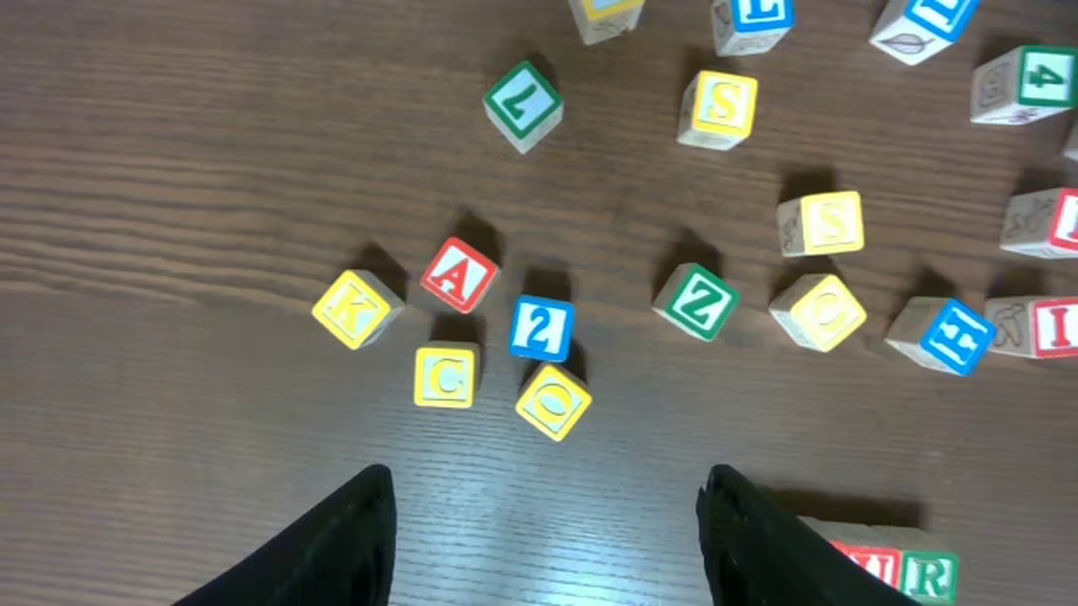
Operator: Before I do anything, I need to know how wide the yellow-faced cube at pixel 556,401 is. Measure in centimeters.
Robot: Approximately 3.1 centimeters.
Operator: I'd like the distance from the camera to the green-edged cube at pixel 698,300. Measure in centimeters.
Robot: Maybe 27.7 centimeters.
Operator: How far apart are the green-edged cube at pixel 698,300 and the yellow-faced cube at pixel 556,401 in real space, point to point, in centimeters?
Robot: I'd say 8.8 centimeters.
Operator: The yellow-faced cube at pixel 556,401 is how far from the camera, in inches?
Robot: Roughly 11.0 inches.
